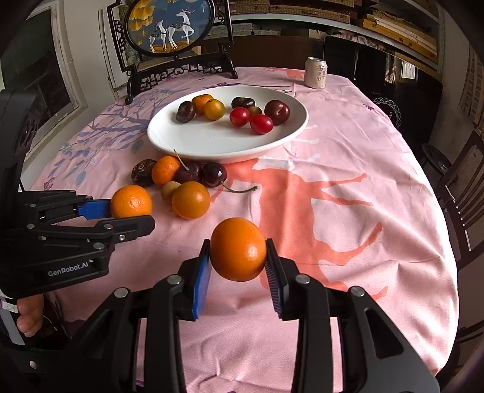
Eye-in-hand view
[request] In a y-up frame laid over the photo, is the y component of the offset vector from the orange fruit at (237, 243) toward the tomato at (261, 123) negative or positive?
[reply] positive
[request] If you crop this photo from the bottom edge upward, is the orange fruit at (237, 243) the last of the two to be cut away, compared with the tomato at (261, 123)?
[reply] no
